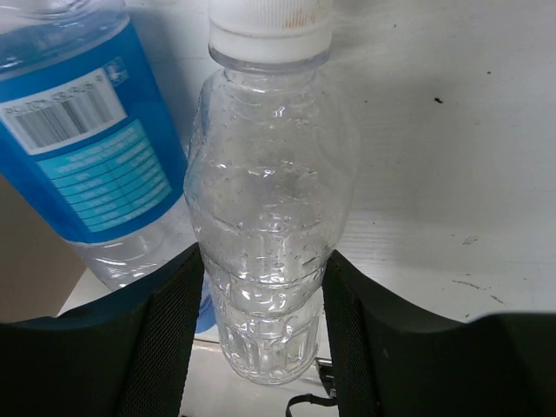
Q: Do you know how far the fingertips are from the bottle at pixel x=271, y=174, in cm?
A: 4.9
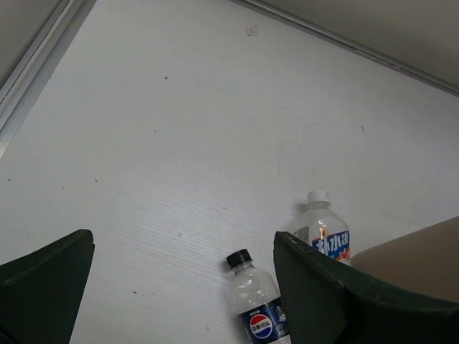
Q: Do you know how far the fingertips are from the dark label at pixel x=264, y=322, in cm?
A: 26.6
